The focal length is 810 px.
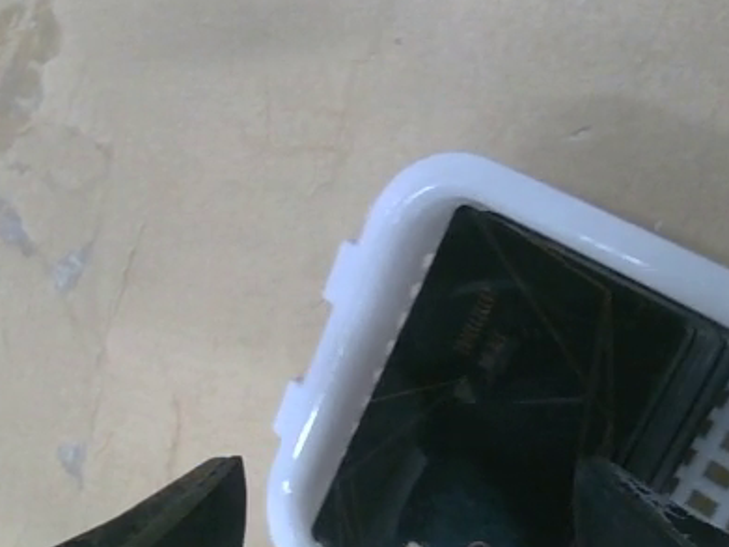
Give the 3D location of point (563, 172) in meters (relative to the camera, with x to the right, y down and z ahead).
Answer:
(0.047, -0.024, 0.191)

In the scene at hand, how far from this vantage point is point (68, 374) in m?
0.300

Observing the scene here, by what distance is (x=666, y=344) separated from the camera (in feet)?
0.473

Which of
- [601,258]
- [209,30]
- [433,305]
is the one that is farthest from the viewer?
[209,30]

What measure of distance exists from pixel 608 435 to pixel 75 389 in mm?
211

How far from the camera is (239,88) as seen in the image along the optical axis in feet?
0.819

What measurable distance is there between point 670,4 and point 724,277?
75 millimetres

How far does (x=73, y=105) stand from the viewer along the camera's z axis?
29.5cm

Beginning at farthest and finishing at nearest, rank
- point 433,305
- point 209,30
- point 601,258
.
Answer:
point 209,30
point 433,305
point 601,258

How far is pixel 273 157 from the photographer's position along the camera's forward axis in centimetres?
24.3

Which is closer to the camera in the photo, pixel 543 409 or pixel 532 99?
pixel 543 409

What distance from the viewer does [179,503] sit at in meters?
0.112

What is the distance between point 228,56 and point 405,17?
0.206 feet

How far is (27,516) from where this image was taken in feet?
1.038

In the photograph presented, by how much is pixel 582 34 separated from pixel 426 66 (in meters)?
0.042

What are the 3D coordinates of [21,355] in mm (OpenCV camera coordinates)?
(-131, 32, 316)

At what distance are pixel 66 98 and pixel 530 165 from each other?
0.591 feet

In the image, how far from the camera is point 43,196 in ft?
1.003

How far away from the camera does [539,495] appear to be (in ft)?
0.514

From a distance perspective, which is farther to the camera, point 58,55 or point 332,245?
point 58,55

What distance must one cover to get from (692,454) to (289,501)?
91 millimetres

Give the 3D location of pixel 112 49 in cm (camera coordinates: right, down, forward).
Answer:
(-8.4, -7.4, 28.3)

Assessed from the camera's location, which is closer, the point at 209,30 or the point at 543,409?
the point at 543,409
